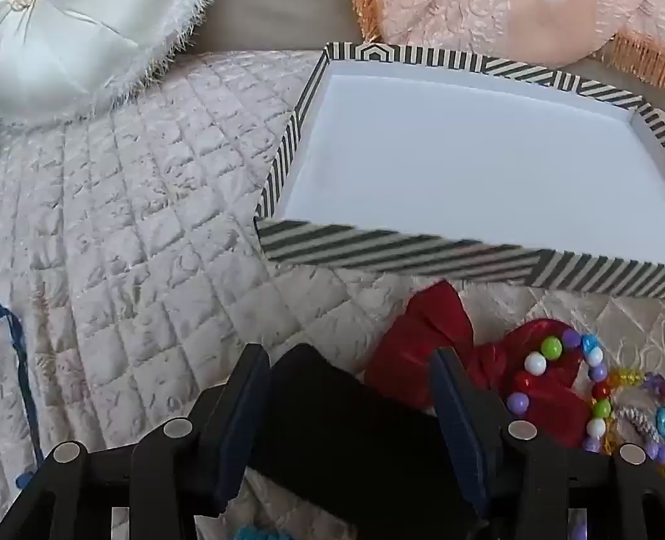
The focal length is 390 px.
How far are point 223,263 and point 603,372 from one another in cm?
21.1

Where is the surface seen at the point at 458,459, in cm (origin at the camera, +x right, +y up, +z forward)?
(2.9, -4.5, 8.1)

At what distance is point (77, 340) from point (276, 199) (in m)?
0.149

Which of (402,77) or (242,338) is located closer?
(242,338)

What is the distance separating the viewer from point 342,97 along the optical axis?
31.8 centimetres

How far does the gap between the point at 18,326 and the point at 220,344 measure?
13.9cm

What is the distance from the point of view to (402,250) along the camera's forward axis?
19.2 cm

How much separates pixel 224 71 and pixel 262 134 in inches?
5.95

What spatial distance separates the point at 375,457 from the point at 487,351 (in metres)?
0.070

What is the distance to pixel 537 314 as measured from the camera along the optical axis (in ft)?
0.640

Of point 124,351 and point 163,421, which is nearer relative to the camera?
point 163,421

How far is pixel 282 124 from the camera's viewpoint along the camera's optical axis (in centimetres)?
30.8

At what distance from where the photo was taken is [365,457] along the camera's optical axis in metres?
0.130

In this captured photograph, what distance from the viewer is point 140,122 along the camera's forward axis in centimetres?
33.1

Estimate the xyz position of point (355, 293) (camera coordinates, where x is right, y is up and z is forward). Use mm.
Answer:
(12, -12, 209)

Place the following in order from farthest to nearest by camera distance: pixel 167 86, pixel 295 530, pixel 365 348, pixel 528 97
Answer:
pixel 167 86, pixel 528 97, pixel 365 348, pixel 295 530

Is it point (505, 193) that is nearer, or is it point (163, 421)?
point (163, 421)

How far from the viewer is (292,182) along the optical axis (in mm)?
249

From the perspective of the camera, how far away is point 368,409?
0.141m

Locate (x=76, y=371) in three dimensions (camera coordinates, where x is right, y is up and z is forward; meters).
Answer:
(-0.145, -0.058, 0.183)

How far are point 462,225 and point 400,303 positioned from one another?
68 millimetres

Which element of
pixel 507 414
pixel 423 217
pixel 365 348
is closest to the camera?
pixel 507 414

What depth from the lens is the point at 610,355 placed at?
0.175 m
